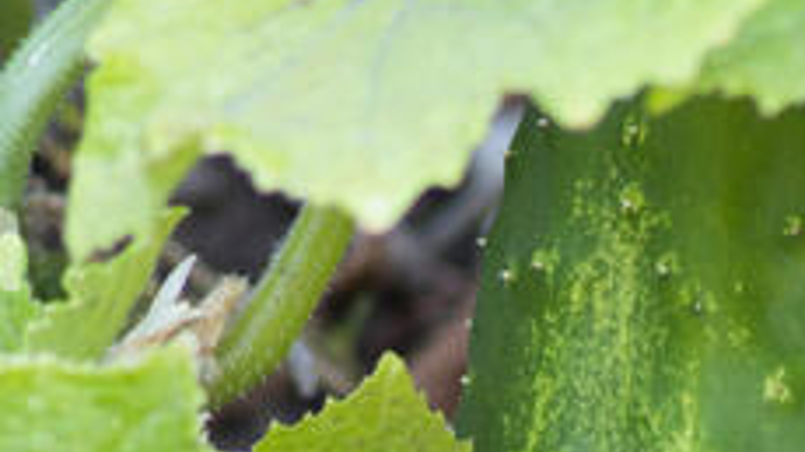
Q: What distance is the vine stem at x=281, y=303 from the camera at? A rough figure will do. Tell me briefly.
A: Approximately 46 centimeters.
